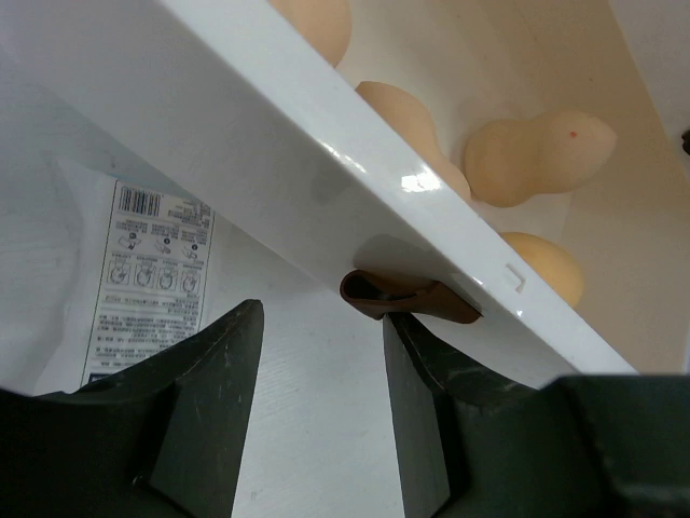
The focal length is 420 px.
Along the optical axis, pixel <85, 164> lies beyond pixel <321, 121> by 163 millimeters.
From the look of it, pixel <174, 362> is 90 millimeters from the camera.
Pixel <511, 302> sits 109 millimeters from the camera.
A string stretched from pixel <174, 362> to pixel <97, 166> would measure 206 millimeters.
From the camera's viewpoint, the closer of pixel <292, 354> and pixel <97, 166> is pixel <97, 166>.
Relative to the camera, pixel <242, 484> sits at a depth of 294 millimeters.
